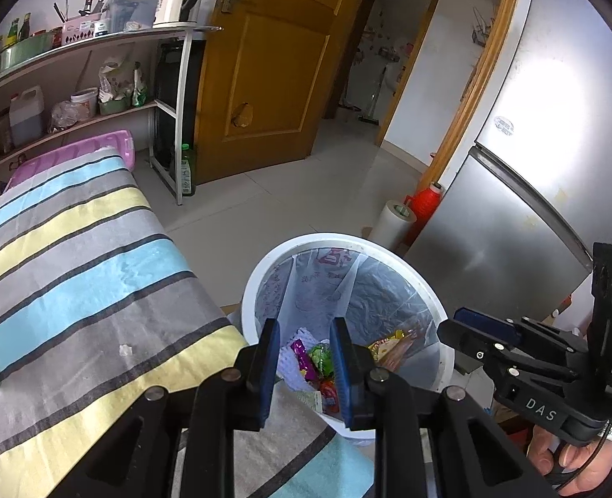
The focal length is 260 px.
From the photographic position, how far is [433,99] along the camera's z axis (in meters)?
1.78

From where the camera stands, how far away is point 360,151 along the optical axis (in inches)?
80.52

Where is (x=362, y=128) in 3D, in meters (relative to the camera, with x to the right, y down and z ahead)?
(0.676, -1.438, 2.760)

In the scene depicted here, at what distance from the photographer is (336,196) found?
1357 mm

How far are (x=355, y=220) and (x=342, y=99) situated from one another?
85.98 inches

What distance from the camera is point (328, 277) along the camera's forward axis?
358 millimetres

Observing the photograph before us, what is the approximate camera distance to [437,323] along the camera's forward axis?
0.27m

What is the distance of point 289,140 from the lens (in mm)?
1373

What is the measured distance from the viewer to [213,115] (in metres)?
0.92

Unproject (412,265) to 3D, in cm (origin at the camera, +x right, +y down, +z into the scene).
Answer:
(33.4, 5.0, 75.4)

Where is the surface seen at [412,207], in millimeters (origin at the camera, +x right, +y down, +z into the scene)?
(465, -184, 1044)

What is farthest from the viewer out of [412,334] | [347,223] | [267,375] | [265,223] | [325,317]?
[347,223]

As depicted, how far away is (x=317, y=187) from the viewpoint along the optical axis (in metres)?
1.37

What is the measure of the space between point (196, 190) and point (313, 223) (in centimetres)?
55.8

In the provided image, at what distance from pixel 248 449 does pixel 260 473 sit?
1.6 centimetres

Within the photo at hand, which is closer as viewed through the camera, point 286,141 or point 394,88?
point 286,141

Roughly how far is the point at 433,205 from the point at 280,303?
916 mm

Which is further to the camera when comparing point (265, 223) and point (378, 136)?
point (378, 136)

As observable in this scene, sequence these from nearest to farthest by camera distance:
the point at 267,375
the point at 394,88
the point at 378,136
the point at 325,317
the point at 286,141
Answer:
the point at 267,375, the point at 325,317, the point at 286,141, the point at 378,136, the point at 394,88

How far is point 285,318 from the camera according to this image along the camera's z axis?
0.34 metres

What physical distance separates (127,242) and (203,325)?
0.351 ft

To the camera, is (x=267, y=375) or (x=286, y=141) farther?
(x=286, y=141)

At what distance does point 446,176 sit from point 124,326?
125.7cm
